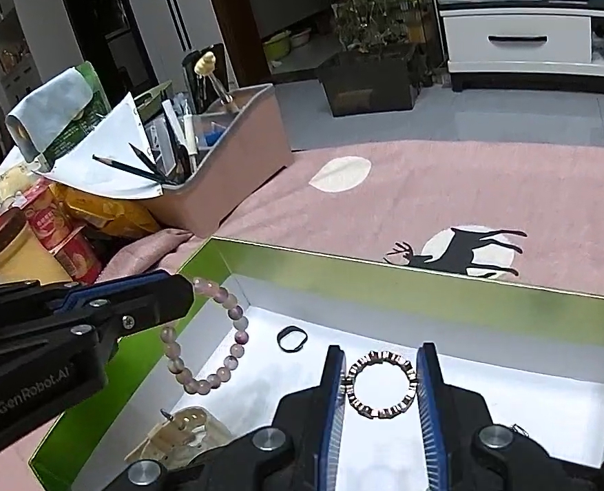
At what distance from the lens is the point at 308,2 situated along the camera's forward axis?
319.8 cm

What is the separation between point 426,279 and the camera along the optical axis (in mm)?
207

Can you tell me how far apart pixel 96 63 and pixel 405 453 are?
4.074 meters

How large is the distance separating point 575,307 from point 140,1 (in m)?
3.154

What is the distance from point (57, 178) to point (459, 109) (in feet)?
4.909

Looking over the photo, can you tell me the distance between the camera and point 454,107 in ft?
5.035

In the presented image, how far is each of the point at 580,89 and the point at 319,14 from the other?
2.635 meters

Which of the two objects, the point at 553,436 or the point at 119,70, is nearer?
the point at 553,436

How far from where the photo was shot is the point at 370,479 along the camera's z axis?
19.9cm

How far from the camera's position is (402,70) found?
4.981 feet

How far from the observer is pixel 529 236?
0.981 ft

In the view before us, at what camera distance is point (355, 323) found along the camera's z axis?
270mm

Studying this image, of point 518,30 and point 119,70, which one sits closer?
point 518,30

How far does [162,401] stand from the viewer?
10.66 inches

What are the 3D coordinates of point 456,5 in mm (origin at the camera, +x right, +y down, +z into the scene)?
(559, -945, 1378)

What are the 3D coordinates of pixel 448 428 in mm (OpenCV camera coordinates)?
(29, 39, 80)

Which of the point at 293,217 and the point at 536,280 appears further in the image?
the point at 293,217
